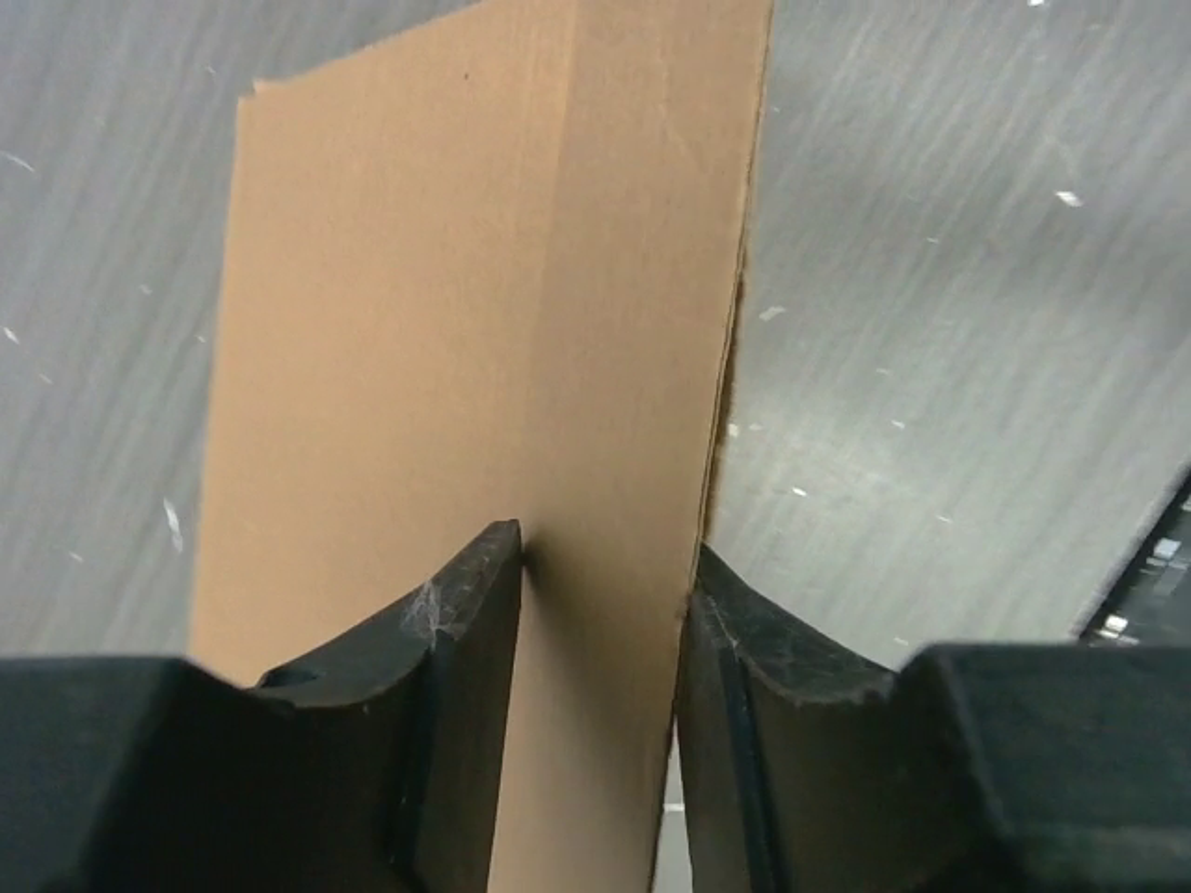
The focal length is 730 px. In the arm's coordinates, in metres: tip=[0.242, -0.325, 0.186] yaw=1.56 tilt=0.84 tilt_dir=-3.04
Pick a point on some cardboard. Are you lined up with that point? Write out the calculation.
Cardboard: at (486, 222)
Where the gripper would land if lowered vertically: (585, 532)
Gap right in the image ≈ -0.026 m
Gap up in the image ≈ 0.067 m
Image right, in the arm's axes = (cos(yaw), sin(yaw)) = (cos(1.56), sin(1.56)) = (0.011, 1.000)
Image up, in the arm's axes = (-sin(yaw), cos(yaw)) = (-1.000, 0.011)
Move = gap right × image right + gap up × image up = -0.026 × (0.011, 1.000) + 0.067 × (-1.000, 0.011) = (-0.067, -0.025) m
Target = tip + move = (0.242, -0.325) + (-0.067, -0.025) = (0.175, -0.350) m
Distance to move = √((-0.067)² + (-0.025)²) = 0.072 m
Lined up (within 0.02 m)? 0.072 ≥ 0.02, so no
